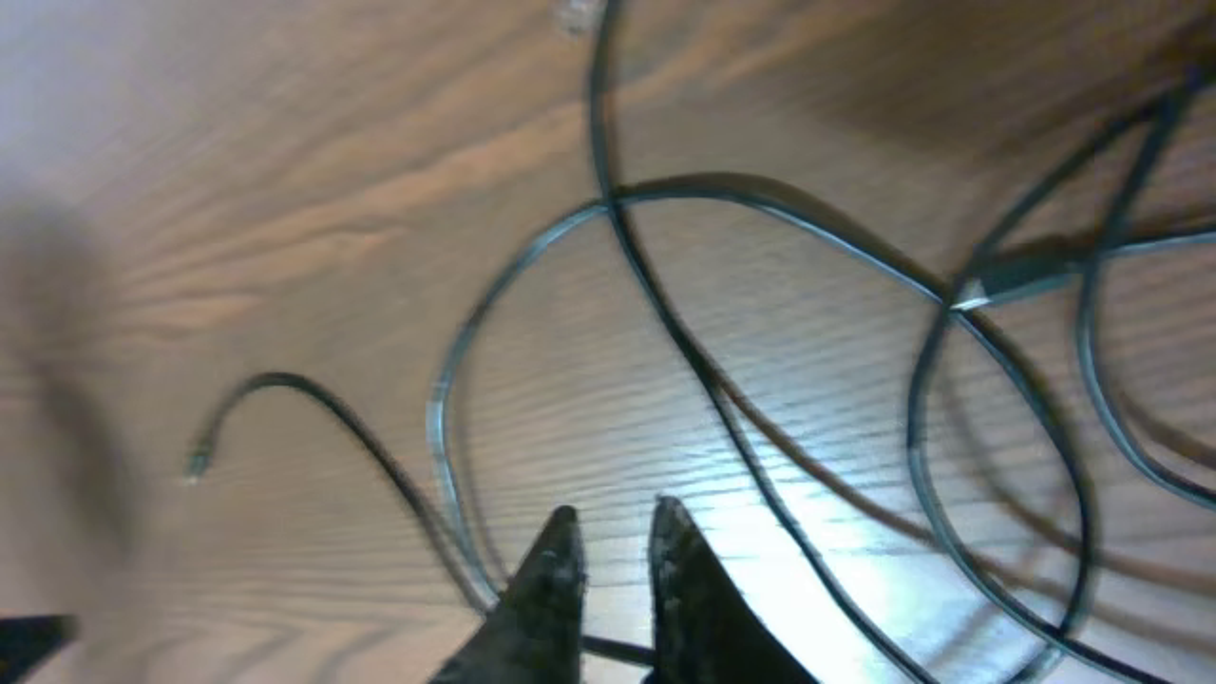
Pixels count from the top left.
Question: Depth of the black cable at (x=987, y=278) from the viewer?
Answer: approx. 17.6 centimeters

